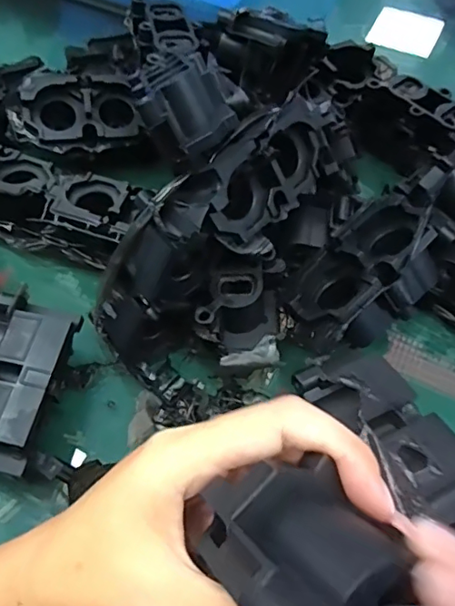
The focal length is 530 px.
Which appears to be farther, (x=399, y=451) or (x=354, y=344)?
(x=354, y=344)

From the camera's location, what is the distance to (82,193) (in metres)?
0.38

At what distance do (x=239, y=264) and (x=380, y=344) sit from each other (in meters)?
0.16

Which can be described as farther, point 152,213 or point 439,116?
point 439,116

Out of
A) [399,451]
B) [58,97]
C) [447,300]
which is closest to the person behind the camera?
[399,451]

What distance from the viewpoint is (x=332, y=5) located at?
2.576 ft

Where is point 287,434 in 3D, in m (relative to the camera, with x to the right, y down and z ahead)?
(0.018, 0.040, 0.163)

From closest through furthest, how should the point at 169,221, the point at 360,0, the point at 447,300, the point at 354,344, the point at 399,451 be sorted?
1. the point at 399,451
2. the point at 169,221
3. the point at 354,344
4. the point at 447,300
5. the point at 360,0

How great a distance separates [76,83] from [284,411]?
347 mm

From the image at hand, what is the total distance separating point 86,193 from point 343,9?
59.5 cm

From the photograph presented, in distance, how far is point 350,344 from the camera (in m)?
0.33

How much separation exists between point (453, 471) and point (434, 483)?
12mm

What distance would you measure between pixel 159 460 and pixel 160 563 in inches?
1.16

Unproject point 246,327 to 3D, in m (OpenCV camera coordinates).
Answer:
(0.011, 0.015, 0.345)

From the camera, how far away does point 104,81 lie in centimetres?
41.3

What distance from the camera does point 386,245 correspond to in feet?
1.14

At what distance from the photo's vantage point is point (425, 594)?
12.5cm

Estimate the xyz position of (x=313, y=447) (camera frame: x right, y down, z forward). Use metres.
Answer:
(0.025, 0.043, 0.162)

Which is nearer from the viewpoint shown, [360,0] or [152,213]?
[152,213]

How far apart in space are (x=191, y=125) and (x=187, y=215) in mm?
55

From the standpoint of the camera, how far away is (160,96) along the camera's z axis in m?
0.29

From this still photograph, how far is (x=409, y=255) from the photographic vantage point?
31.1 centimetres

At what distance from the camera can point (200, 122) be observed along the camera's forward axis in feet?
1.00
